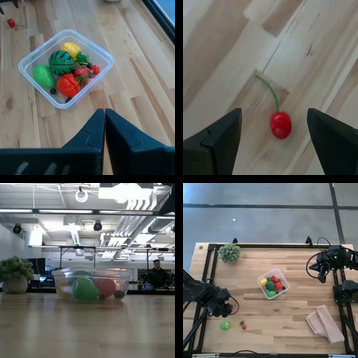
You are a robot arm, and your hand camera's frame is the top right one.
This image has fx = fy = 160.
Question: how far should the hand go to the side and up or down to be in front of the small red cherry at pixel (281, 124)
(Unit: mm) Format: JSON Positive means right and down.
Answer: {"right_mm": 7, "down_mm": 28}

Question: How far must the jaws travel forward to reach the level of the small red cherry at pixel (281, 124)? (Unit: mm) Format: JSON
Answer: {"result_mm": 33}

